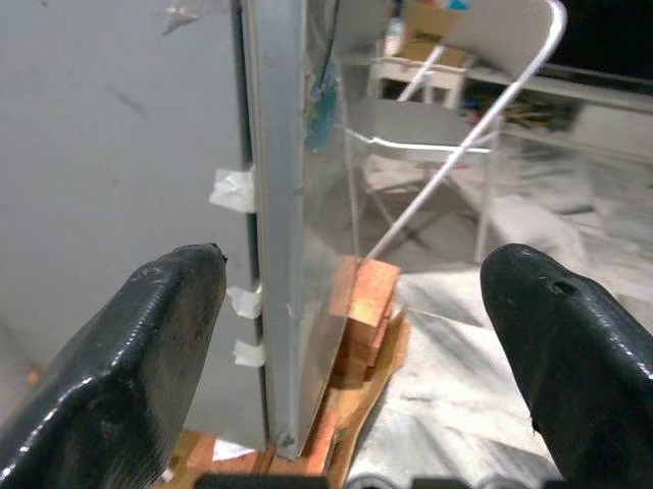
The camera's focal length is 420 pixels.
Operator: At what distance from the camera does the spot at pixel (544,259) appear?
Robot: 3.4 inches
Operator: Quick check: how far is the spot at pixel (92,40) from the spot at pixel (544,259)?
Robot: 11.7 inches
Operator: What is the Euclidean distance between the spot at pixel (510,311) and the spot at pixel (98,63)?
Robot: 11.7 inches
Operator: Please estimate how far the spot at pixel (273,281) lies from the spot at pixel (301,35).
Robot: 8.3 inches
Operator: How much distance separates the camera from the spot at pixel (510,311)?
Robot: 3.5 inches
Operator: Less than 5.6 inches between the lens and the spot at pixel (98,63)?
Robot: Nope
